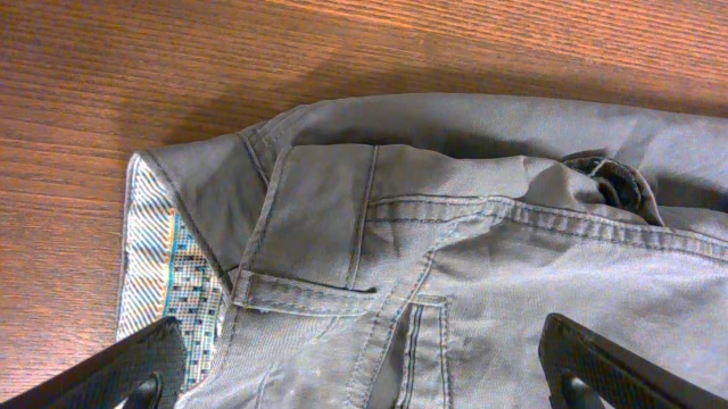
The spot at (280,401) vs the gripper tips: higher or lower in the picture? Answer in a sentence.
The spot at (280,401) is lower in the picture.
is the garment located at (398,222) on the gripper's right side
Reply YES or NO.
YES
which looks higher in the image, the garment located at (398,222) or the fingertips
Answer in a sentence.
In the image, the garment located at (398,222) appears higher than the fingertips.
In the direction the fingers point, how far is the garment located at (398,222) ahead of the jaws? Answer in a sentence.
In the gripper's forward direction, the gap from the tips to the garment located at (398,222) measures 5.6 centimeters.
